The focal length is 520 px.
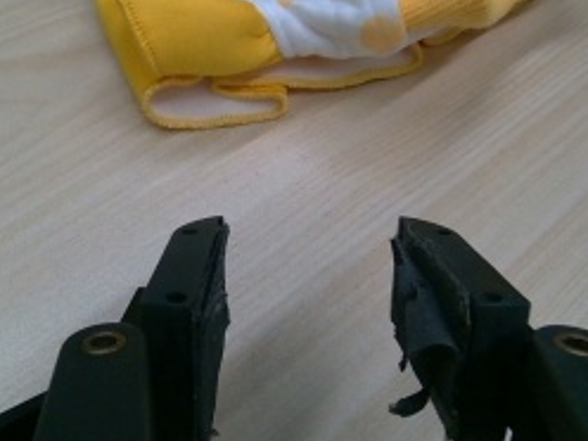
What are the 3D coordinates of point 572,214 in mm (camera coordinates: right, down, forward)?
(85, -2, 162)

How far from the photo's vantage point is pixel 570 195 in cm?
16.6

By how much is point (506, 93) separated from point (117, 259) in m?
0.145

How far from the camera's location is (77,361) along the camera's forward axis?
2.47 inches

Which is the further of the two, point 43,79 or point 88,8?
point 88,8

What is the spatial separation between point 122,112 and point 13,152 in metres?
0.034

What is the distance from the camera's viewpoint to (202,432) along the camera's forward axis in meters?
0.073

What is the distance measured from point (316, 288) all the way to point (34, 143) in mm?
92

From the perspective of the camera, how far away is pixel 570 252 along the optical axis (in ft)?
0.505

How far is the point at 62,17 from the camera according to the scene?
0.178 meters

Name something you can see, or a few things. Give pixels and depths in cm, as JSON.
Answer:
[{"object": "garment", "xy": [323, 22], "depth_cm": 15.1}]

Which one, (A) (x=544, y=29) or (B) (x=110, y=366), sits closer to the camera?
(B) (x=110, y=366)

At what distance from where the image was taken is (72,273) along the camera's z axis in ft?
0.417

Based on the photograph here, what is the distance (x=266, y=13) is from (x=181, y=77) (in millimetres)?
30

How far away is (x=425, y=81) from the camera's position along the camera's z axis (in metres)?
0.186

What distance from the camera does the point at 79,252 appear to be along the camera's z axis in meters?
0.131

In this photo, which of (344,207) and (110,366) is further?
(344,207)

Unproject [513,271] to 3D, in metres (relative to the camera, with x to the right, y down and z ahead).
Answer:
(0.061, 0.014, 0.147)
